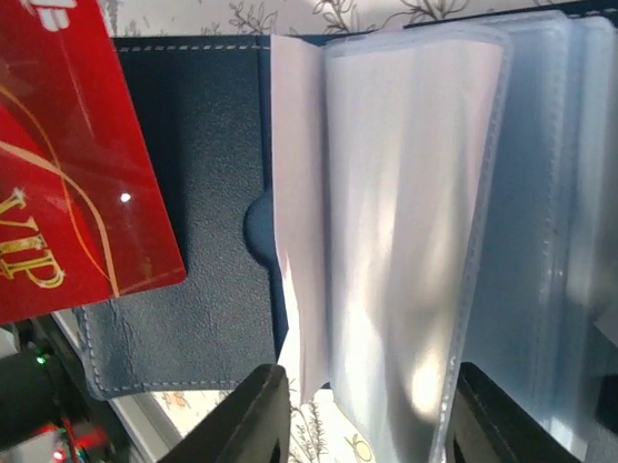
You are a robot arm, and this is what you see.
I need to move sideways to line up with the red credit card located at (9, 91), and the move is 7.7 centimetres to the left.
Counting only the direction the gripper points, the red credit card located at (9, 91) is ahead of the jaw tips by 2.7 centimetres.
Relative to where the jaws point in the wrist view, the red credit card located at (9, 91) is 5.3 centimetres up.
